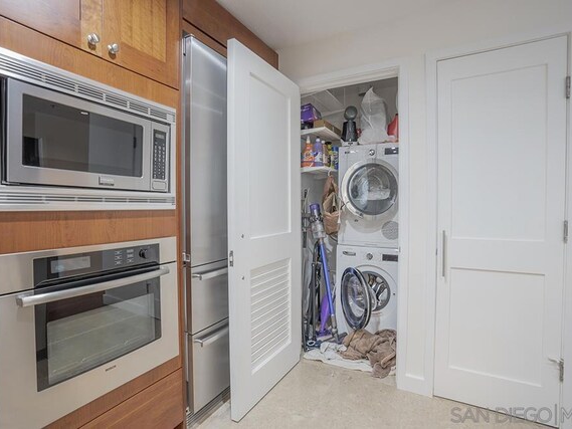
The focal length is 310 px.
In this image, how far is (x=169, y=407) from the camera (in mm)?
1435

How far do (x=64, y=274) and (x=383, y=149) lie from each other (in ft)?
7.70

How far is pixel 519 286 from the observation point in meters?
1.77

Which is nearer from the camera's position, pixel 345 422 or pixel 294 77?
pixel 345 422

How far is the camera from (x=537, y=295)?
173 cm

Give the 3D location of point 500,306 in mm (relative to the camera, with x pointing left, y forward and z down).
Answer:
(-1261, 1816, 545)

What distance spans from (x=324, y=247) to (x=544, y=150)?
170cm

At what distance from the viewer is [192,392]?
165cm

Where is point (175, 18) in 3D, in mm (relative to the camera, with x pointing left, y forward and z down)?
(530, 1461, -939)

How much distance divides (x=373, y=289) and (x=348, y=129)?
4.84 feet

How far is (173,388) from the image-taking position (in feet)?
4.77

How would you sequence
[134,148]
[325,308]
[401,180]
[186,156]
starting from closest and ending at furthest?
[134,148] < [186,156] < [401,180] < [325,308]

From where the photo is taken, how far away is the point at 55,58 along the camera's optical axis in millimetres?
1021

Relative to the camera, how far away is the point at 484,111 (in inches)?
71.0

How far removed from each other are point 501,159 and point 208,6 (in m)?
1.86

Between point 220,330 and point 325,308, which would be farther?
point 325,308

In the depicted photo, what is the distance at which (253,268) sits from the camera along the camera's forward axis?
70.7 inches

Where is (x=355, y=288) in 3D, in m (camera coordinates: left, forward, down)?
(-0.62, 2.77, 0.67)

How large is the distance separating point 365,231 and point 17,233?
234 centimetres

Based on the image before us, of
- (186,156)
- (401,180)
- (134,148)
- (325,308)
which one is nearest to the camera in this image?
(134,148)

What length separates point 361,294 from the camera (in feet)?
9.00

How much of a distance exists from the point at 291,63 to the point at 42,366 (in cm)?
232

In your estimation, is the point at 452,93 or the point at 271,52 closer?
the point at 452,93
